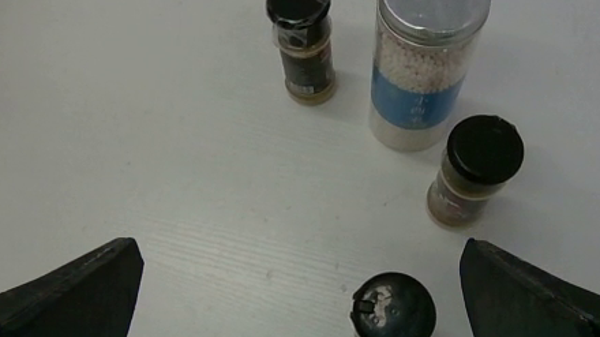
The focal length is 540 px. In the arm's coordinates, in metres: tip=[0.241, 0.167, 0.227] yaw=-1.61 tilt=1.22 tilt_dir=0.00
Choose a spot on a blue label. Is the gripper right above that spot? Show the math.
Blue label: at (408, 109)
Where the gripper would land: (333, 327)
Offset right in the picture: about 0.052 m
Offset up in the picture: about 0.127 m
Picture right, in the arm's axes = (cos(yaw), sin(yaw)) = (cos(-1.61), sin(-1.61)) = (-0.039, -0.999)
Picture up, in the arm's axes = (-sin(yaw), cos(yaw)) = (0.999, -0.039)
Move = offset right * picture right + offset up * picture up = 0.052 * (-0.039, -0.999) + 0.127 * (0.999, -0.039) = (0.125, -0.057) m
Target = tip + move = (0.241, 0.167) + (0.125, -0.057) = (0.366, 0.110) m
Length of the move = sqrt(0.125^2 + (-0.057)^2) = 0.137 m
Lined up (within 0.02 m)? 0.137 >= 0.02, so no
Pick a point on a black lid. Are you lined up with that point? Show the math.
Black lid: at (484, 146)
Where the gripper would land: (333, 327)
Offset right in the picture: about 0.087 m
Offset up in the picture: about 0.084 m
Picture right, in the arm's axes = (cos(yaw), sin(yaw)) = (cos(-1.61), sin(-1.61)) = (-0.039, -0.999)
Picture up, in the arm's axes = (-sin(yaw), cos(yaw)) = (0.999, -0.039)
Move = offset right * picture right + offset up * picture up = 0.087 * (-0.039, -0.999) + 0.084 * (0.999, -0.039) = (0.081, -0.090) m
Target = tip + move = (0.241, 0.167) + (0.081, -0.090) = (0.322, 0.077) m
Length of the move = sqrt(0.081^2 + (-0.090)^2) = 0.121 m
Lined up (within 0.02 m)? 0.121 >= 0.02, so no
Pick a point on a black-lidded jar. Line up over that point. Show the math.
Black-lidded jar: at (299, 0)
Where the gripper would land: (333, 327)
Offset right in the picture: about -0.012 m
Offset up in the picture: about 0.186 m
Picture right, in the arm's axes = (cos(yaw), sin(yaw)) = (cos(-1.61), sin(-1.61)) = (-0.039, -0.999)
Picture up, in the arm's axes = (-sin(yaw), cos(yaw)) = (0.999, -0.039)
Move = offset right * picture right + offset up * picture up = -0.012 * (-0.039, -0.999) + 0.186 * (0.999, -0.039) = (0.186, 0.005) m
Target = tip + move = (0.241, 0.167) + (0.186, 0.005) = (0.427, 0.172) m
Length of the move = sqrt(0.186^2 + 0.005^2) = 0.186 m
Lined up before the move (within 0.02 m)? 0.186 >= 0.02, so no
